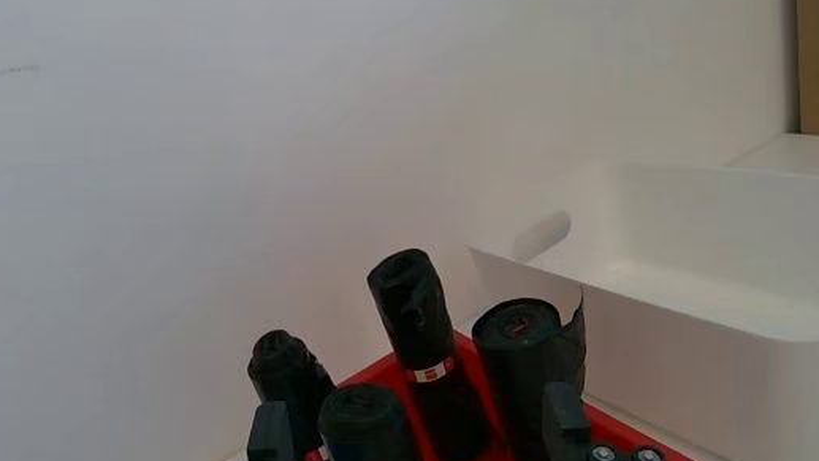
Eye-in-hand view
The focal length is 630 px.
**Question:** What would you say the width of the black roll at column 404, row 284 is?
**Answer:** 3.7 centimeters

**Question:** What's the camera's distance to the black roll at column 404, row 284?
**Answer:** 39.3 centimeters

